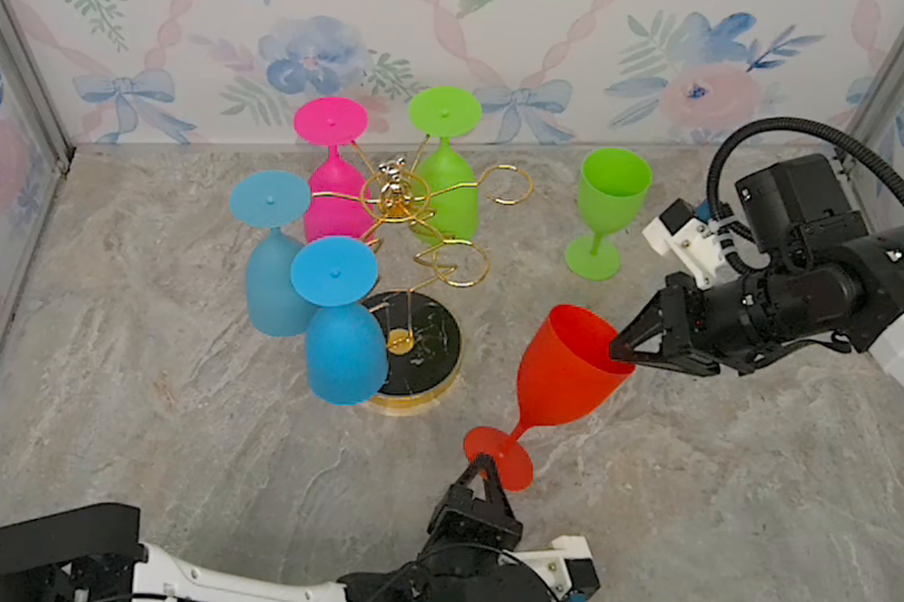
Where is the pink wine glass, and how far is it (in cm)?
(339, 202), 77.5 cm
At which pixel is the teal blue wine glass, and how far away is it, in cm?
(273, 201), 77.3 cm
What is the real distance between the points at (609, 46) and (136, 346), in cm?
73.8
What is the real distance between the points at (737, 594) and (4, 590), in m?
0.701
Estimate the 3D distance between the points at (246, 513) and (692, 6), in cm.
83.3
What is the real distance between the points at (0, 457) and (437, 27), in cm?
74.8
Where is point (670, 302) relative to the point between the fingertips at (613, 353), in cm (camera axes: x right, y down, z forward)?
3.2, -5.0, -5.7
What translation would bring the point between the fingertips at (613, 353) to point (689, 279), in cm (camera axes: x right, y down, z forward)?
4.3, -6.8, -7.0
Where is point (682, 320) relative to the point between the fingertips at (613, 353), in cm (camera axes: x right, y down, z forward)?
2.9, -3.8, -9.6
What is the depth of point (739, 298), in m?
0.631
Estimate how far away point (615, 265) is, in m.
1.111
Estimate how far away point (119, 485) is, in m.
0.912
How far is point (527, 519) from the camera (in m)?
0.895
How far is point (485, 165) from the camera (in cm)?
123.1
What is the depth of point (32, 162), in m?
1.211
